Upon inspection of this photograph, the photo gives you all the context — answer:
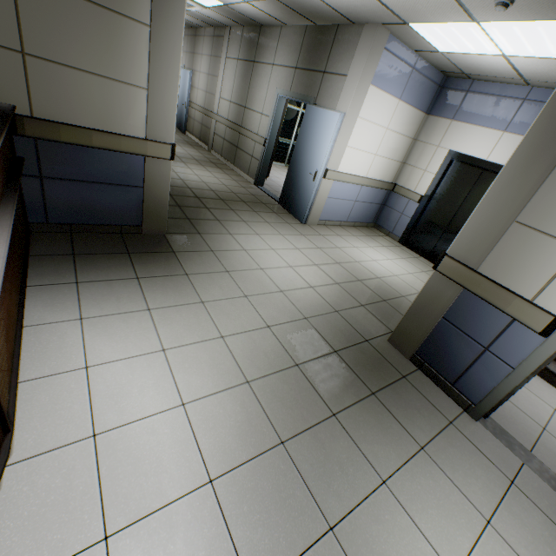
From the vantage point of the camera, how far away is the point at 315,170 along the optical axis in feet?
17.2

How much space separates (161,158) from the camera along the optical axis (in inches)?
125

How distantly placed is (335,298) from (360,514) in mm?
2302

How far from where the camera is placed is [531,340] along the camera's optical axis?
217 cm

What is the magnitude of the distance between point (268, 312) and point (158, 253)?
4.97 ft

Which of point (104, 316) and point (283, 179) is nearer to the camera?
point (104, 316)

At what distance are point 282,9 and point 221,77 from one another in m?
3.87

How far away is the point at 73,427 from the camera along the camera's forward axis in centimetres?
158

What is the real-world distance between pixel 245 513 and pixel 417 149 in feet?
23.0

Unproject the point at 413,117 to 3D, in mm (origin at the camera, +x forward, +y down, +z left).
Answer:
(5727, -3302, -2801)

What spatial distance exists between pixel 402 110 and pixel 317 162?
205 cm

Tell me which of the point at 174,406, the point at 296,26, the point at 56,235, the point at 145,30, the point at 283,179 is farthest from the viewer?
the point at 283,179

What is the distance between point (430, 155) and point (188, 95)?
8534 millimetres

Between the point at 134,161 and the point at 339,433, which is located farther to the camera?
the point at 134,161

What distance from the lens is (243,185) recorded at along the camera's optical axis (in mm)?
6973

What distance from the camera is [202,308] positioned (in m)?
2.72

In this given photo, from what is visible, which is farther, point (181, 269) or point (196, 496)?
point (181, 269)

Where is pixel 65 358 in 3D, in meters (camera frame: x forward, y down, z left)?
(1.90, 0.55, 1.45)

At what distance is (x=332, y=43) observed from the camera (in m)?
4.93

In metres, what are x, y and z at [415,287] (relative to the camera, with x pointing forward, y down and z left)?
(4.66, 0.17, -2.31)

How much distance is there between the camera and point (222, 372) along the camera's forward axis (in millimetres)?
2172

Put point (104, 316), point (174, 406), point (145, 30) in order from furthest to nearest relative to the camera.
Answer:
point (145, 30) → point (104, 316) → point (174, 406)

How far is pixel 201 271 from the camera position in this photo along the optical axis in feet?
10.7
